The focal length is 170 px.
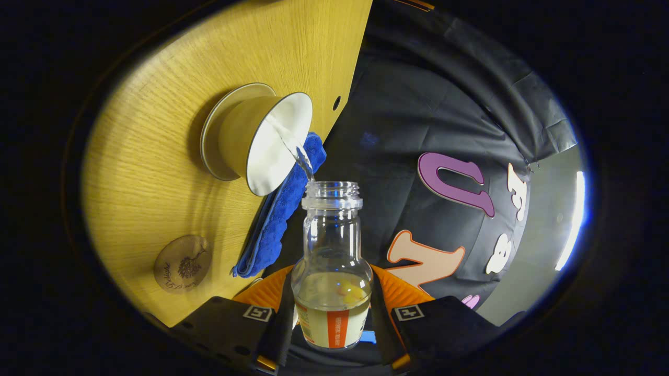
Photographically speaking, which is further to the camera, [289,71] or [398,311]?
[289,71]

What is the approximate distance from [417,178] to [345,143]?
11.74 inches

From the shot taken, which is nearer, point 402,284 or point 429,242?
point 402,284

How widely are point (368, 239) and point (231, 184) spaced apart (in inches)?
16.98

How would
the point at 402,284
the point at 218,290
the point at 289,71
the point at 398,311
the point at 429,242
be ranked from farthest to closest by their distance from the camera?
the point at 429,242 > the point at 218,290 > the point at 289,71 > the point at 402,284 > the point at 398,311

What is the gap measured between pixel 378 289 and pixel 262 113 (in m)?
0.157

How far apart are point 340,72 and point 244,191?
44.6 centimetres

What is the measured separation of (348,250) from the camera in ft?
0.336

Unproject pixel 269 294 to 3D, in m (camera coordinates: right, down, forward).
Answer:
(-0.042, 0.075, 0.083)

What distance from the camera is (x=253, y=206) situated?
0.286 meters

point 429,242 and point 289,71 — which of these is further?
point 429,242

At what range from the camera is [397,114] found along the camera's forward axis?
54.1cm

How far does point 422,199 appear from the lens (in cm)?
51.1

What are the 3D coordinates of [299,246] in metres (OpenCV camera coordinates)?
(-0.116, 0.197, 0.503)

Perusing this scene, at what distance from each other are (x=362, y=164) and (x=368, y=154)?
0.148 ft

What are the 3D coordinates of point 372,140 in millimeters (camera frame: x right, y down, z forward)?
(137, -216, 577)

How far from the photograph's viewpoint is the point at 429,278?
0.452 m

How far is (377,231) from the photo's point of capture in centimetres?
50.3

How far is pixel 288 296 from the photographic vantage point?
8.4cm

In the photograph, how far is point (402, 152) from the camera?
556 millimetres

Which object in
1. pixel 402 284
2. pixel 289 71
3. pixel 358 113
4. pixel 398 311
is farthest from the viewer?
pixel 358 113

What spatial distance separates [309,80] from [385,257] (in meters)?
0.578

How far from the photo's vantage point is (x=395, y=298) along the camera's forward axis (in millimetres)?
79
